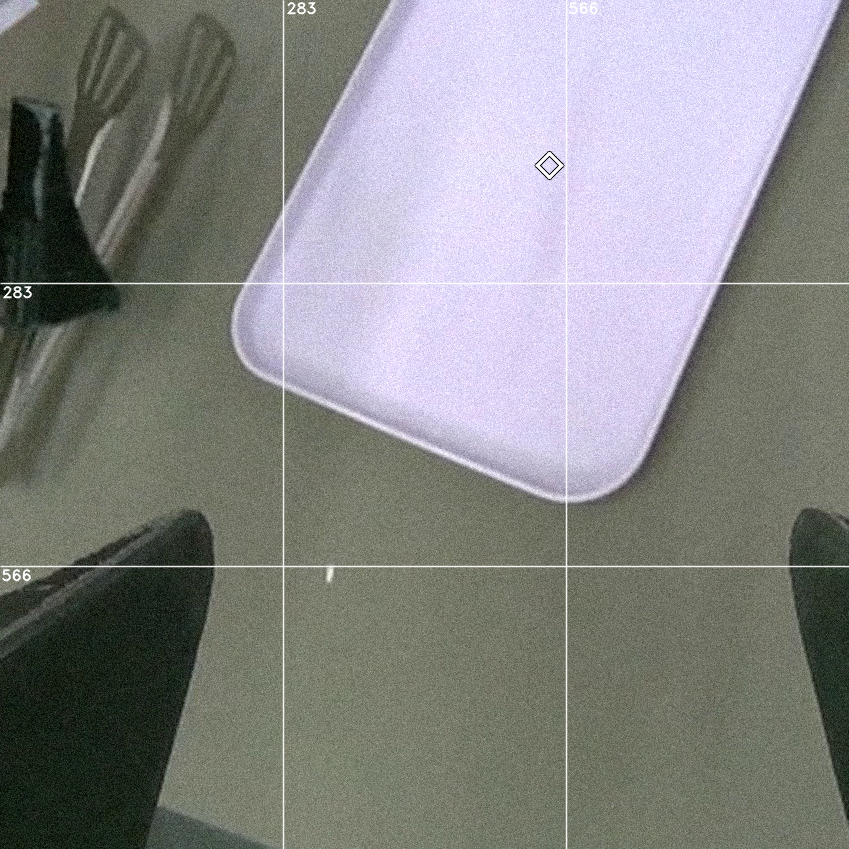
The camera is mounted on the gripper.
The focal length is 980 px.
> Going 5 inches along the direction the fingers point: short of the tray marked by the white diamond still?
yes
